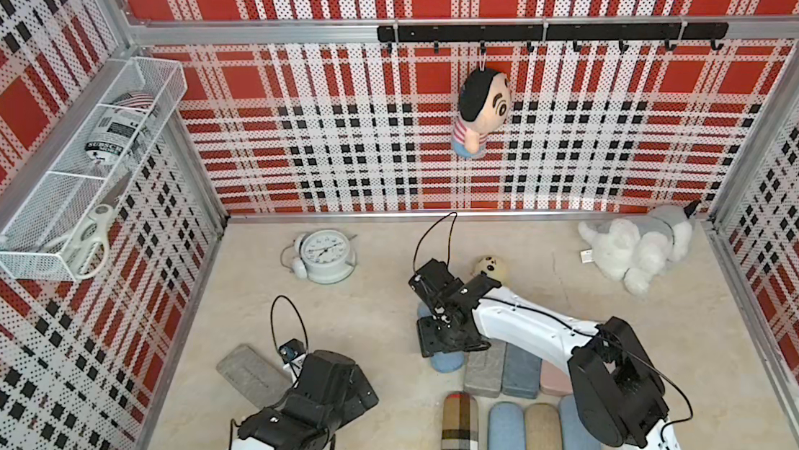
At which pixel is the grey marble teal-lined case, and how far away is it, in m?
(256, 375), 0.946 m
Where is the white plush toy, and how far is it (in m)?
(634, 251), 1.057 m
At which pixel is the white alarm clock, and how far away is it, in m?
(316, 255), 1.110 m
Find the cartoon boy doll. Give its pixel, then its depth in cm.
(484, 91), 92.1 cm
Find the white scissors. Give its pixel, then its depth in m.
(87, 244), 0.682 m
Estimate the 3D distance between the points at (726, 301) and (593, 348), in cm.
62.1
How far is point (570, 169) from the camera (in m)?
1.211
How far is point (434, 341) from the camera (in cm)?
90.9
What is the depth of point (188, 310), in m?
1.131
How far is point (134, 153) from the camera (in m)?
0.790
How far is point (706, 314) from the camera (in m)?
1.063
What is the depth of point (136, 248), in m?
0.968
